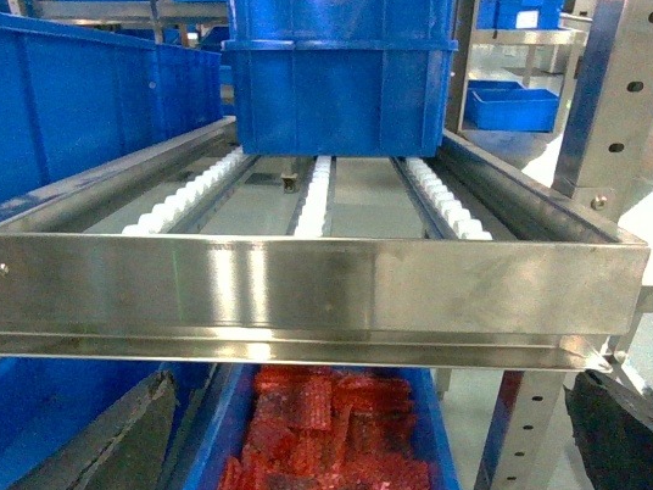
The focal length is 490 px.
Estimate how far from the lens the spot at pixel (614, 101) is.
Looks like 39.8 cm.
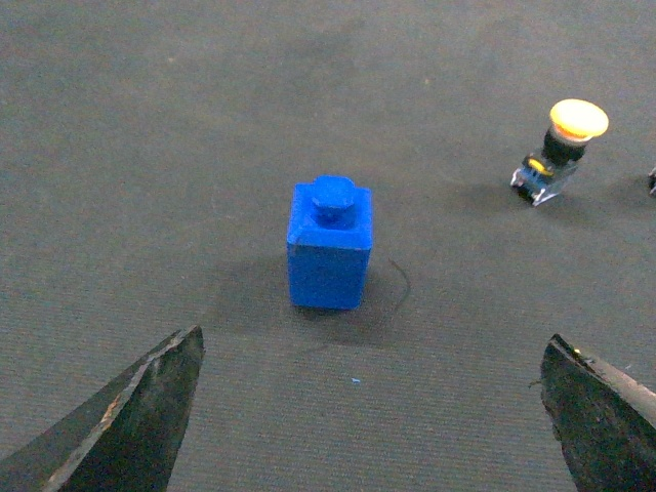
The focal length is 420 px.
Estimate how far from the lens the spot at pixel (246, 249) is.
Looks like 29.8 cm.
